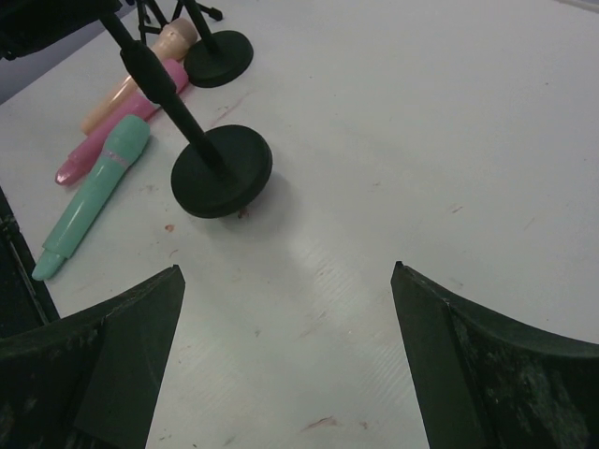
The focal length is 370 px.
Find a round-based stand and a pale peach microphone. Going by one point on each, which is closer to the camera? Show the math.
Round-based stand: pixel (209, 192), depth ≈ 36.1 cm
Pale peach microphone: pixel (178, 36), depth ≈ 55.2 cm
Comparison: 36.1 < 55.2
Closer to the camera: round-based stand
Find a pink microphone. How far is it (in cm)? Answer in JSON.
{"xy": [80, 163], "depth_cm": 49.3}
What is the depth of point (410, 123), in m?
0.42
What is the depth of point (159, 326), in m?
0.12
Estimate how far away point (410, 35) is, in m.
0.49
